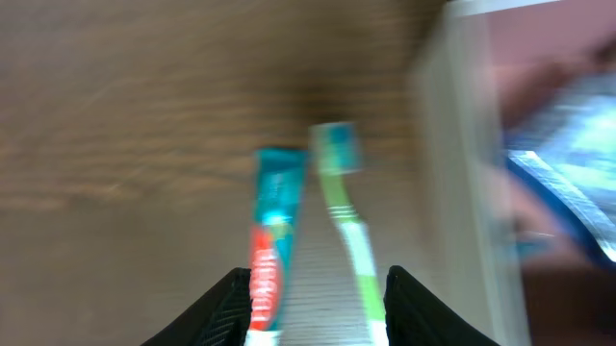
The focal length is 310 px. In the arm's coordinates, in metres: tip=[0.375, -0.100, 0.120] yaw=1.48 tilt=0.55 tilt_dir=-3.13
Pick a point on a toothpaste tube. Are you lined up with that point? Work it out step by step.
Toothpaste tube: pixel (281, 161)
Spot straight below the gripper: (319, 237)
Offset right in the image ≈ -0.029 m
Offset up in the image ≈ 0.055 m
Image right, in the arm's axes = (cos(yaw), sin(yaw)) = (cos(1.48), sin(1.48)) = (0.091, 0.996)
Image up, in the arm's axes = (-sin(yaw), cos(yaw)) = (-0.996, 0.091)
Move = offset right · image right + offset up · image up = -0.029 · (0.091, 0.996) + 0.055 · (-0.996, 0.091) = (-0.057, -0.024) m
New position = tip + move = (0.375, -0.100) + (-0.057, -0.024) = (0.318, -0.124) m
Distance to move = √((-0.057)² + (-0.024)²) = 0.062 m
Lined up (within 0.02 m)? 0.062 ≥ 0.02, so no
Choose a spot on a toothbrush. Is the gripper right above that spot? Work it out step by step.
Toothbrush: pixel (334, 139)
Spot straight below the gripper: (319, 237)
Offset right in the image ≈ 0.010 m
Offset up in the image ≈ 0.070 m
Image right, in the arm's axes = (cos(yaw), sin(yaw)) = (cos(1.48), sin(1.48)) = (0.091, 0.996)
Image up, in the arm's axes = (-sin(yaw), cos(yaw)) = (-0.996, 0.091)
Move = offset right · image right + offset up · image up = 0.010 · (0.091, 0.996) + 0.070 · (-0.996, 0.091) = (-0.069, 0.016) m
New position = tip + move = (0.375, -0.100) + (-0.069, 0.016) = (0.306, -0.084) m
Distance to move = √((-0.069)² + 0.016²) = 0.071 m
Lined up (within 0.02 m)? 0.071 ≥ 0.02, so no
